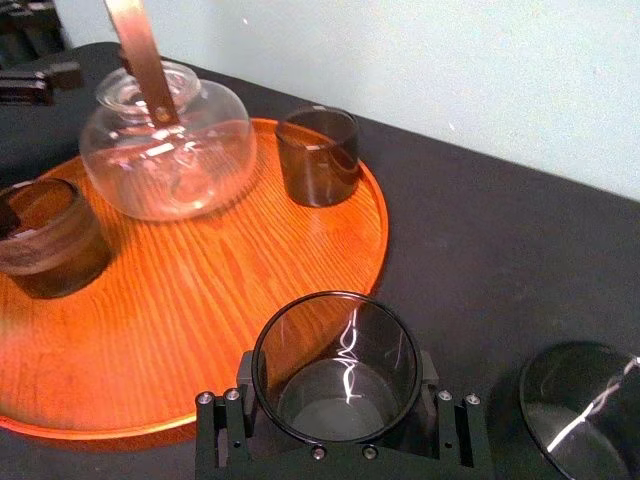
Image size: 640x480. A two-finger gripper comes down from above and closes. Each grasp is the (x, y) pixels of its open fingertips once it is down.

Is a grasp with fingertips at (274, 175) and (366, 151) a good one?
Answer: Yes

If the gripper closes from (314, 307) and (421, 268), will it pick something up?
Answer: No

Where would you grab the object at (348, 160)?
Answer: [[276, 178], [367, 154]]

